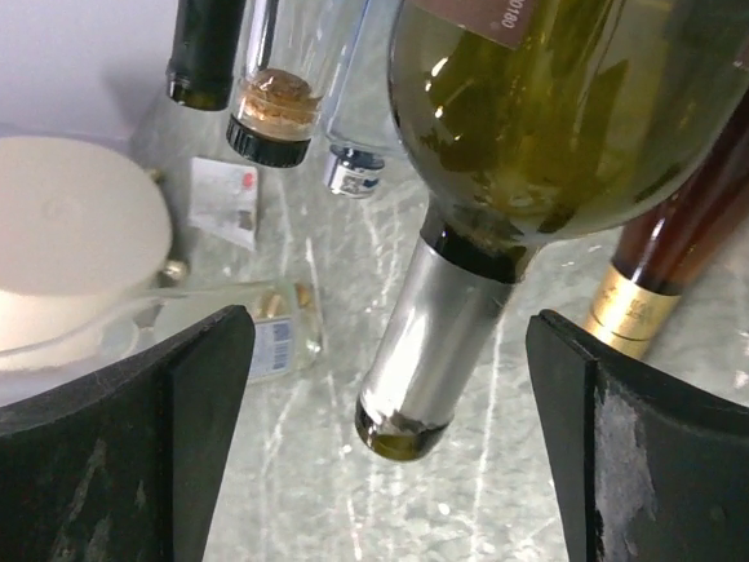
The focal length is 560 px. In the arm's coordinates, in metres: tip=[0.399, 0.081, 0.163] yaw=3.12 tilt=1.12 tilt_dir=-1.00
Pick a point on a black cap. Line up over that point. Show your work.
Black cap: at (278, 154)
Going straight down, the gripper lands at: (399, 318)
Offset right in the picture ≈ -0.059 m
Offset up in the picture ≈ 0.050 m
Picture right, in the arm's axes = (cos(yaw), sin(yaw)) = (cos(3.12), sin(3.12)) = (-1.000, 0.022)
Picture up, in the arm's axes = (-sin(yaw), cos(yaw)) = (-0.022, -1.000)
Move = offset right × picture right + offset up × picture up = -0.059 × (-1.000, 0.022) + 0.050 × (-0.022, -1.000) = (0.058, -0.051) m
Goal = tip + move = (0.399, 0.081) + (0.058, -0.051) = (0.457, 0.030) m
Length of the move = √(0.058² + (-0.051)²) = 0.077 m
Lined up before moving (within 0.02 m)? 0.077 ≥ 0.02, so no
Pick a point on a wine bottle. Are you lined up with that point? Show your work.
Wine bottle: at (581, 48)
Going straight down, the gripper lands at: (399, 318)
Offset right in the picture ≈ 0.065 m
Offset up in the picture ≈ 0.053 m
Picture right, in the arm's axes = (cos(yaw), sin(yaw)) = (cos(3.12), sin(3.12)) = (-1.000, 0.022)
Picture up, in the arm's axes = (-sin(yaw), cos(yaw)) = (-0.022, -1.000)
Move = offset right × picture right + offset up × picture up = 0.065 × (-1.000, 0.022) + 0.053 × (-0.022, -1.000) = (-0.066, -0.052) m
Goal = tip + move = (0.399, 0.081) + (-0.066, -0.052) = (0.333, 0.029) m
Length of the move = √((-0.066)² + (-0.052)²) = 0.084 m
Lined up (within 0.02 m)? 0.084 ≥ 0.02, so no
